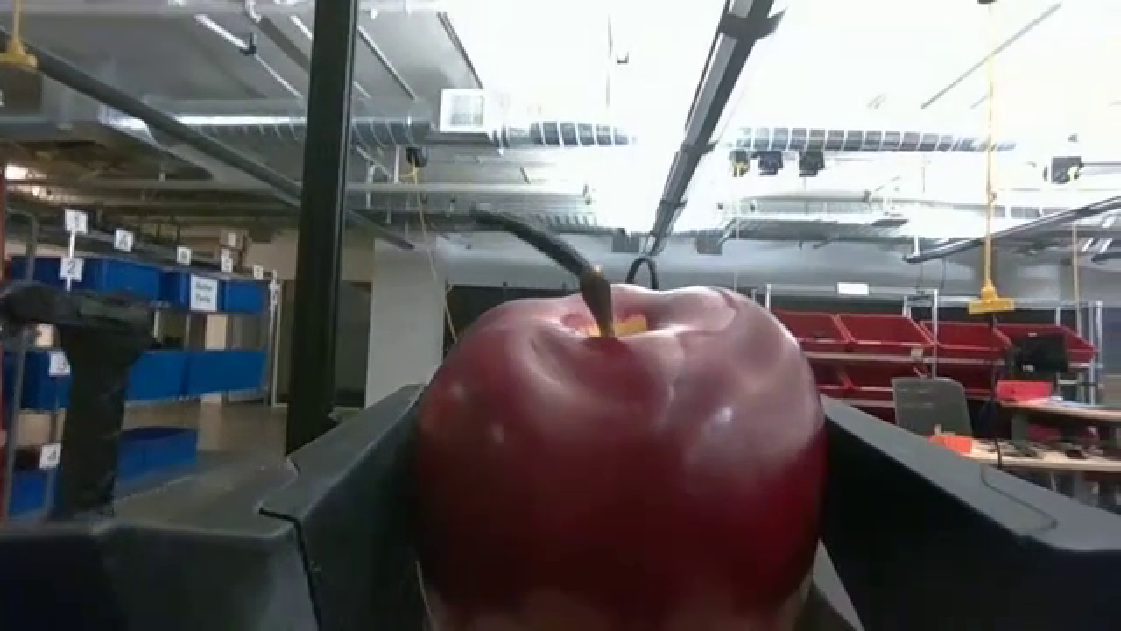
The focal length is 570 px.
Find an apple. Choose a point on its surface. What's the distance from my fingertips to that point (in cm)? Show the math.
Where the fingertips would meet: at (621, 416), depth ≈ 10.9 cm
Apple: at (620, 454), depth ≈ 7.1 cm
Forward = object depth - fingertip depth = 7.1 - 10.9 = -3.8 cm
Right of the fingertips ≈ -0.4 cm
Down from the fingertips ≈ -0.1 cm
Total distance = √(forward² + right² + down²) = √((-3.8)² + (-0.4)² + (-0.1)²) = 3.8 cm
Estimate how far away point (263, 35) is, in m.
3.544
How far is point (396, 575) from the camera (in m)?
0.085
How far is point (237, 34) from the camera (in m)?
3.452
